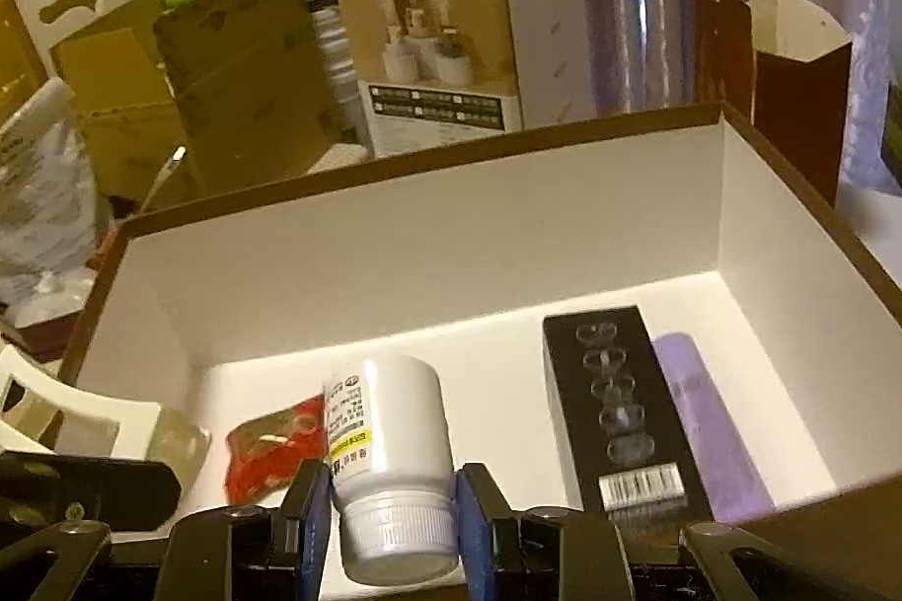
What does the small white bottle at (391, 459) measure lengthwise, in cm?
4.4 centimetres
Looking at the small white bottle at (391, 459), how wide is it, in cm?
2.2 centimetres
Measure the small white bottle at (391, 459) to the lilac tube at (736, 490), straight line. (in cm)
23.0 centimetres
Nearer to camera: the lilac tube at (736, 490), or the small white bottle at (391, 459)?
The small white bottle
